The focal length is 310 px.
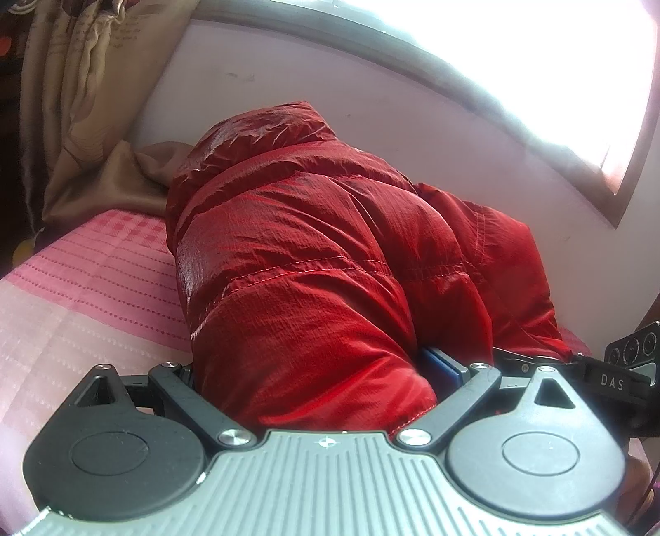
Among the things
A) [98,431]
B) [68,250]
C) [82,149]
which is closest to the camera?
[98,431]

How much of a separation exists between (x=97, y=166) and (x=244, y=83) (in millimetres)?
336

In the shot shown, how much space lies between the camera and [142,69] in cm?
41.8

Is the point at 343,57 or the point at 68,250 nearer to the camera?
the point at 68,250

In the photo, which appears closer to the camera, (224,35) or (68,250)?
(68,250)

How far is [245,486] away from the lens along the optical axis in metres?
0.044

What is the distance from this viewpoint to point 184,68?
470mm

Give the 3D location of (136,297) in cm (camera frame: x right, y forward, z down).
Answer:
(-18.8, 26.3, 2.2)

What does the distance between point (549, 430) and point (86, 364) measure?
0.282 m

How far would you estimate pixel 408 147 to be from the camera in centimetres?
53.4

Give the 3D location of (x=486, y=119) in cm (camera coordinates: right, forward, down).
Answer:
(32.7, 49.0, -31.5)

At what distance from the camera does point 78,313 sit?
21.5 cm

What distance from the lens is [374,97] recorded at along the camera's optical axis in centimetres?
49.7

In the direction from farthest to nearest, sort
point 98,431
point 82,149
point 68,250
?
1. point 82,149
2. point 68,250
3. point 98,431

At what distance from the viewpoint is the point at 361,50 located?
457mm

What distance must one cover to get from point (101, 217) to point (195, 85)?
1.104ft

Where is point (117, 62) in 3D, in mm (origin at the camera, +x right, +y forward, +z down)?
(-389, 363, -403)

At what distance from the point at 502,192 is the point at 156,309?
0.643m

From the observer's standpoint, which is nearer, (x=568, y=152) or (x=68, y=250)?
(x=68, y=250)

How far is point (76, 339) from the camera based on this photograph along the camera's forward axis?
19.4 cm

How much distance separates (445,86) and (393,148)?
6.79 inches

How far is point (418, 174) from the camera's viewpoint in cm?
55.6

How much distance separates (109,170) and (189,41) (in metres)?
0.315
